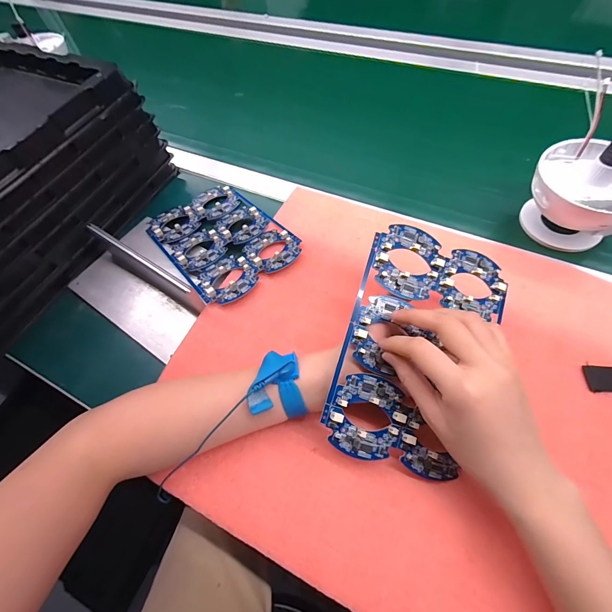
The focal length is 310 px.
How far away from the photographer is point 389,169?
0.725 m

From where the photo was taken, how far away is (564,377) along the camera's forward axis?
0.303 metres

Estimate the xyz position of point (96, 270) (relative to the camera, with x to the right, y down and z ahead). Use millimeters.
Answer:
(-275, -47, 413)

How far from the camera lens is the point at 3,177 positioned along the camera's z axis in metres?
0.319

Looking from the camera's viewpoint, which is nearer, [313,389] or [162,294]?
[313,389]

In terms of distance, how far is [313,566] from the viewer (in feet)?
0.808

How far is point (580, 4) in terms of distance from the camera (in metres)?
0.919

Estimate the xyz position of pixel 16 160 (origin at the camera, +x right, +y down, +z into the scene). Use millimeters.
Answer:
(-297, -150, 323)

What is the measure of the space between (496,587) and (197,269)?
403 millimetres

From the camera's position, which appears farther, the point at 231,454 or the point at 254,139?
the point at 254,139

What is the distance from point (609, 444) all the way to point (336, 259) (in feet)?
1.023

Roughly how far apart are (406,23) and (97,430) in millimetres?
1451

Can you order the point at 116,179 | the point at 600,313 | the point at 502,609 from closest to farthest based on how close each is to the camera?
the point at 502,609
the point at 600,313
the point at 116,179

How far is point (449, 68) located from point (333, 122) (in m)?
0.255

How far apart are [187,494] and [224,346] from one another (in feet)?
0.454

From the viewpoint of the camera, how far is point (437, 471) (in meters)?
0.265

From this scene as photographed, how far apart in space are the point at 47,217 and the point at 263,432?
0.350 meters

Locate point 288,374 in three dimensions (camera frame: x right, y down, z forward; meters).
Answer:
(-0.015, 0.059, 0.269)

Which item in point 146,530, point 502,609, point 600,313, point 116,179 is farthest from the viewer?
point 146,530

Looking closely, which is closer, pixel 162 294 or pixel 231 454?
pixel 231 454

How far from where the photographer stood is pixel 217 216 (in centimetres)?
44.0

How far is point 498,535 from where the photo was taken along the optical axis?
0.807ft

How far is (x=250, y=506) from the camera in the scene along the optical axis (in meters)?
0.270
